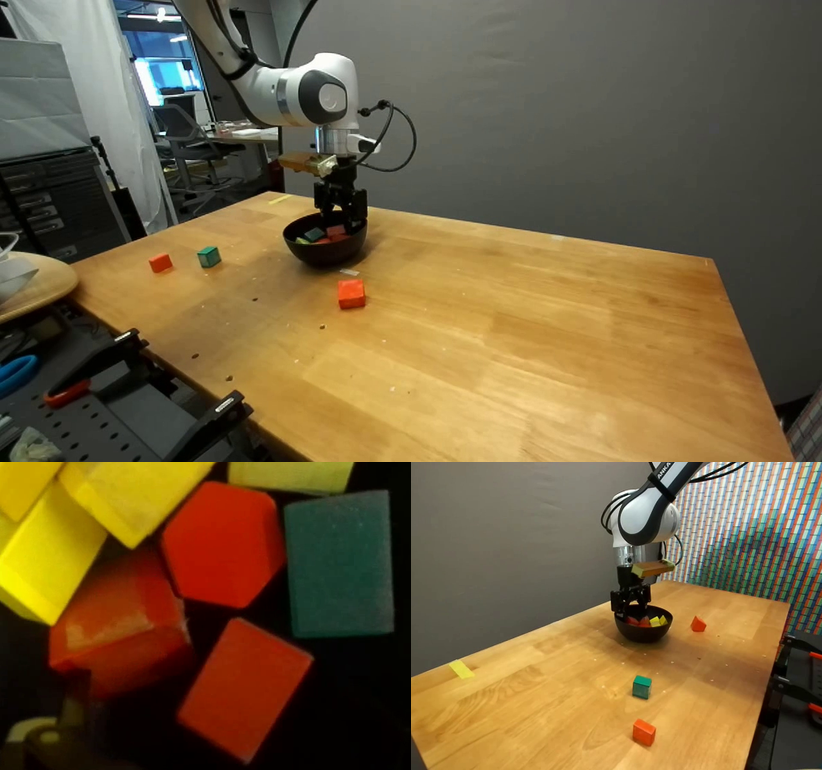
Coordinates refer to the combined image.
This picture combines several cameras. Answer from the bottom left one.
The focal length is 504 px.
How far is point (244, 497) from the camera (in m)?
0.143
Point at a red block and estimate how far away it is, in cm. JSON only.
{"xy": [245, 689], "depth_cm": 14.4}
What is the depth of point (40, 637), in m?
0.168
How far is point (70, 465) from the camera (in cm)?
13.2
